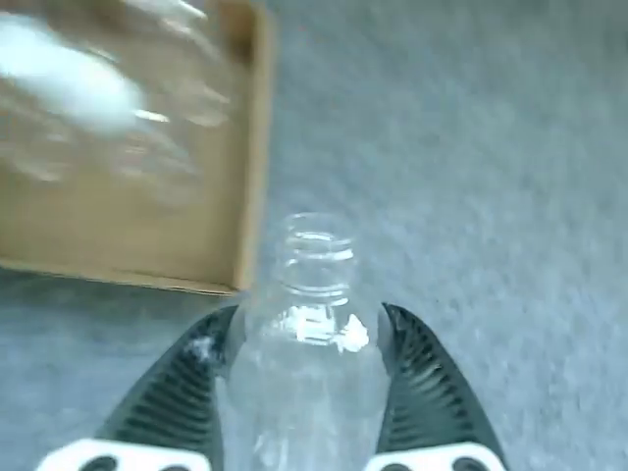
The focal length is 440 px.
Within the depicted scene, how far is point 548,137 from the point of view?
0.306m

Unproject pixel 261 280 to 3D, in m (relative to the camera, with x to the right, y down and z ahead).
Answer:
(-0.039, 0.027, 0.269)

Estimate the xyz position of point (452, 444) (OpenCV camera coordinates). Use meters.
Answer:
(0.022, 0.036, 0.078)

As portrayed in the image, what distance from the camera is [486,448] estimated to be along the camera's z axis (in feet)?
0.245

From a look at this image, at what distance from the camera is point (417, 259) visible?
28.6 centimetres

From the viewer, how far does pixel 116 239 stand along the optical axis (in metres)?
0.256

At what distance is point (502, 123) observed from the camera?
30.1cm

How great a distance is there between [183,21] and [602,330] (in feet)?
1.103

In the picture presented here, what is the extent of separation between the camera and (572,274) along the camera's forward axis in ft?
0.997

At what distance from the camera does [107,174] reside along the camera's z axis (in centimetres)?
25.7

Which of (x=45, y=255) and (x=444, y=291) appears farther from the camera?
(x=444, y=291)

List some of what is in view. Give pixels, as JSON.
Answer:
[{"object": "clear uncapped plastic bottle", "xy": [306, 392]}]

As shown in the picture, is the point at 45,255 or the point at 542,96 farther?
the point at 542,96

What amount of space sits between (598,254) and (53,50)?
0.370 metres

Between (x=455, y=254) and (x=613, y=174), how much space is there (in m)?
0.133

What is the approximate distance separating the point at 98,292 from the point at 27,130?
101 millimetres

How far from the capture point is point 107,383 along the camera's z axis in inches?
9.90
